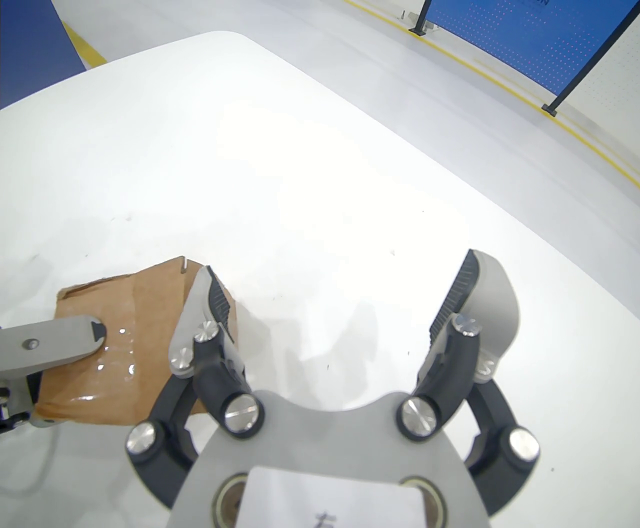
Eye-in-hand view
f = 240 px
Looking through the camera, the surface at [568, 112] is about 2.010 m away.
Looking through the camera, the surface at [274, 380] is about 0.194 m away.
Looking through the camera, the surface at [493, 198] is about 1.373 m away.
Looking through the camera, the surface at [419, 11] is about 2.354 m away.
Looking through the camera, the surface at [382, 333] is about 0.231 m away.
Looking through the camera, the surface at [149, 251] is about 0.221 m away.
